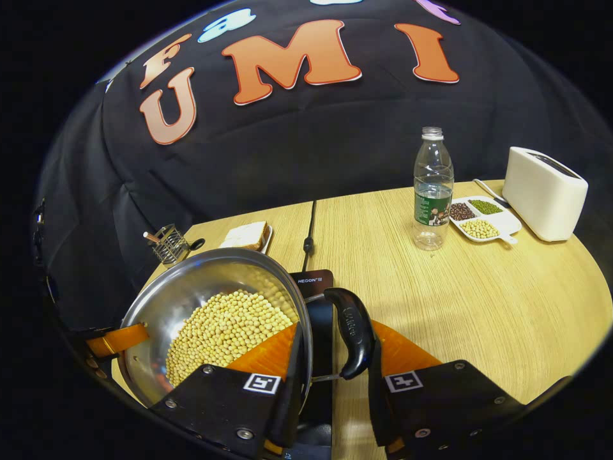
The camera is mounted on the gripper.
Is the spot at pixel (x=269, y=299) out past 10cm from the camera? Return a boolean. true
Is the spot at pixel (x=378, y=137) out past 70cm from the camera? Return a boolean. false
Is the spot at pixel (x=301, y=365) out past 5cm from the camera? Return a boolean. true
